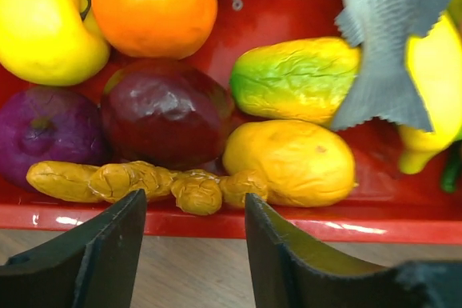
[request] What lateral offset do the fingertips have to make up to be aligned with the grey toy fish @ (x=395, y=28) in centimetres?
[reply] 11.7 centimeters to the right
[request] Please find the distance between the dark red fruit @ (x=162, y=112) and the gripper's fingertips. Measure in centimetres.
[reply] 5.4 centimeters
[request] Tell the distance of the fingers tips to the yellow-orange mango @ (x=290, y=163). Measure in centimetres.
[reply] 6.9 centimeters
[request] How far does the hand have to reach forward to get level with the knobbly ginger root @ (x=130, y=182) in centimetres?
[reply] 1.8 centimeters
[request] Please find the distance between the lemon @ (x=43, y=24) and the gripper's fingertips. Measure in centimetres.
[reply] 14.2 centimeters
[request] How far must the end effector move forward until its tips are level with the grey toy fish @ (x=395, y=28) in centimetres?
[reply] 9.2 centimeters
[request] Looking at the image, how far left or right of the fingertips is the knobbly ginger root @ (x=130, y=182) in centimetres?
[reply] 3.5 centimeters to the left
